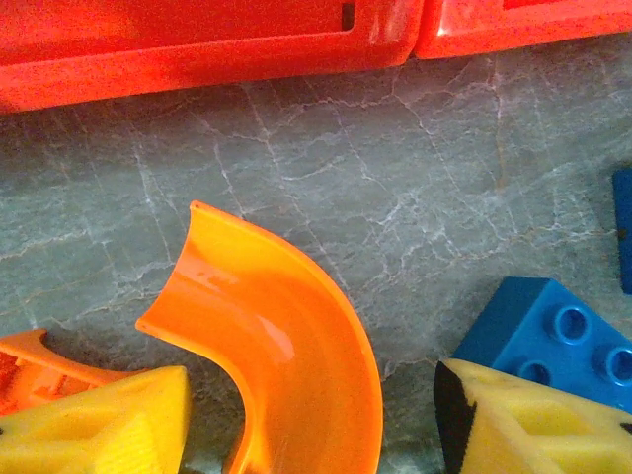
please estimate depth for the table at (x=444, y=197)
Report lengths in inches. 4.5 inches.
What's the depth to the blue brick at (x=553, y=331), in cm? 9.2 centimetres.
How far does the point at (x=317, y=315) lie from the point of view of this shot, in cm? 9.1 centimetres.
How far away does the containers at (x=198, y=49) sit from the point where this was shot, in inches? 3.0 inches.
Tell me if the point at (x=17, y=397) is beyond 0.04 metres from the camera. Yes.
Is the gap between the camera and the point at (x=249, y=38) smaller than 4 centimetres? No.
